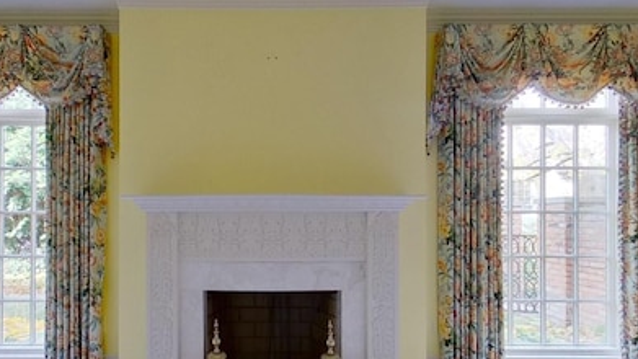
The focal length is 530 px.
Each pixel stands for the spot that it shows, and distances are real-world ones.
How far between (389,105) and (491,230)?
1.14 metres

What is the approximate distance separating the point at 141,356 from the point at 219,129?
5.02 feet

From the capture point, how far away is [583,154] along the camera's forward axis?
13.7ft

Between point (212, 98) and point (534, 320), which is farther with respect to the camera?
point (534, 320)

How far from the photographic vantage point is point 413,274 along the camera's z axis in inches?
137

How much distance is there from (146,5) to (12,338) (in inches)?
101

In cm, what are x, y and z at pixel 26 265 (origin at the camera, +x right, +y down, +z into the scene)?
(-216, 63, 371)

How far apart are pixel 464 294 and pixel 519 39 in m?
1.75

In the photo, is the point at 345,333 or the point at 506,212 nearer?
the point at 345,333

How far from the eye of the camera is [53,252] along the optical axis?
3.45 metres

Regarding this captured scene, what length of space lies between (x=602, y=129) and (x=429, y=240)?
5.15 ft

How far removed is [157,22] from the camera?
3346 mm

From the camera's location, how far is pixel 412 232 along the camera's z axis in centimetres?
351

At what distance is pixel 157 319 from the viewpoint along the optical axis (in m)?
3.04

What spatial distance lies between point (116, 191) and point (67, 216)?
1.21ft

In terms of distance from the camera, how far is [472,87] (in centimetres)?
375

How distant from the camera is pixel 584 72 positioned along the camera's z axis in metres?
3.83

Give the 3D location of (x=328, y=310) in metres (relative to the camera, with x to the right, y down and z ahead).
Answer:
(0.06, 0.83, 3.31)

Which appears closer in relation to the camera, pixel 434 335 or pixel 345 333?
pixel 345 333

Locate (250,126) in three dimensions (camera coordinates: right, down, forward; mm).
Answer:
(-443, -334, 3388)

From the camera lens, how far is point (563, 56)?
12.5 feet
